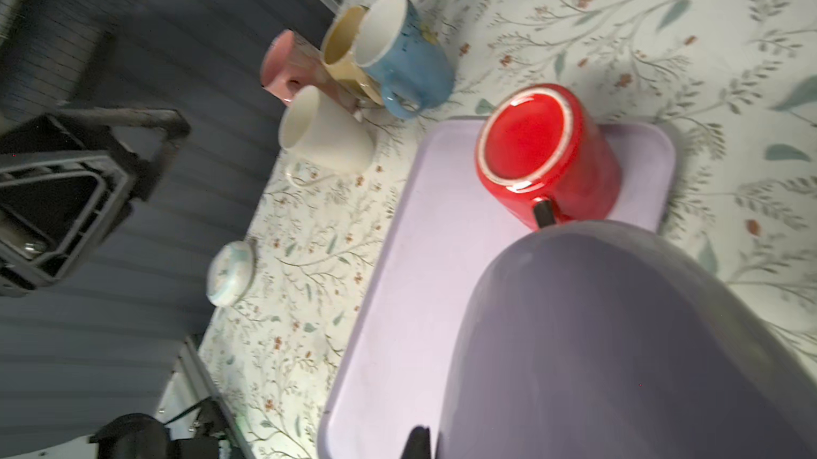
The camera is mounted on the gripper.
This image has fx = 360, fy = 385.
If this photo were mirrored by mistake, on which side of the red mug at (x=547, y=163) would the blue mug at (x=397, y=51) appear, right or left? right
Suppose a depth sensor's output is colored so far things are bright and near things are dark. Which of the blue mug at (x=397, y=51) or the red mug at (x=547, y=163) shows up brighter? the blue mug
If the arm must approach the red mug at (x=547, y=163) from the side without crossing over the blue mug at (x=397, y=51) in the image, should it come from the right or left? right
